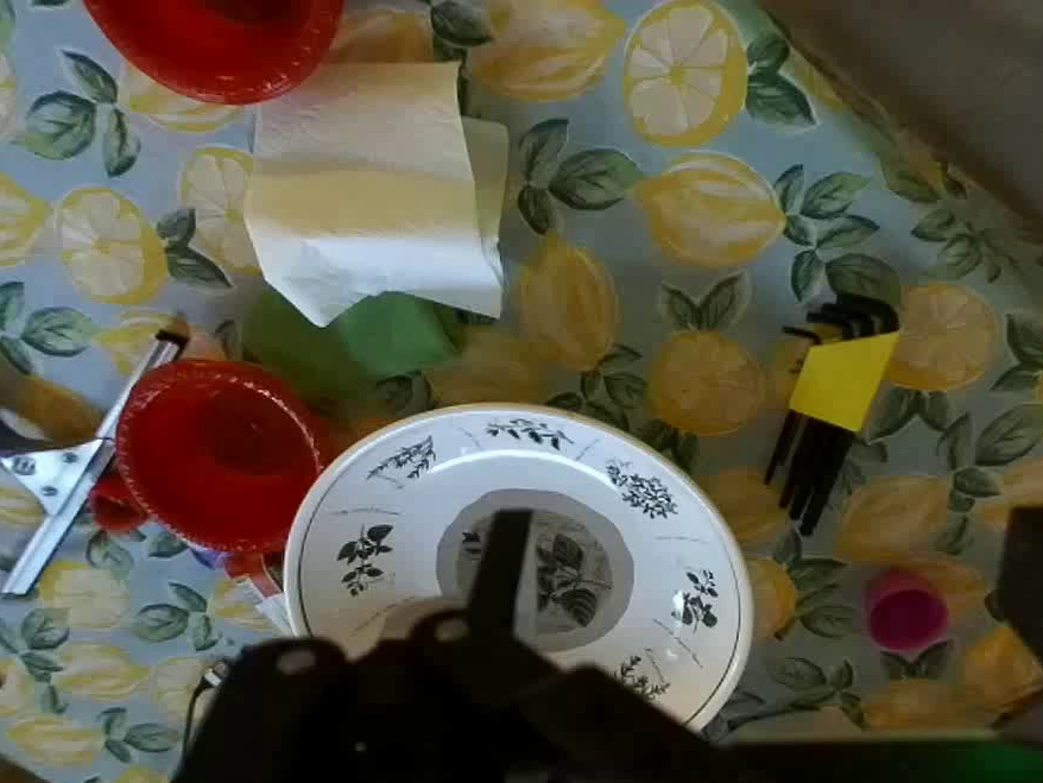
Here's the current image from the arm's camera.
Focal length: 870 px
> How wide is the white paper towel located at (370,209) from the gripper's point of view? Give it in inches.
5.8 inches, roughly.
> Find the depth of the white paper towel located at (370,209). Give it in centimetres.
49.5 centimetres or so.
